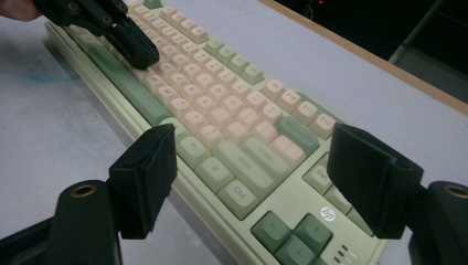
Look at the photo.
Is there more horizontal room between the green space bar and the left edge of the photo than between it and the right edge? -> no
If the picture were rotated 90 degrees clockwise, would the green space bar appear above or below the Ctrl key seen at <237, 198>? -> above
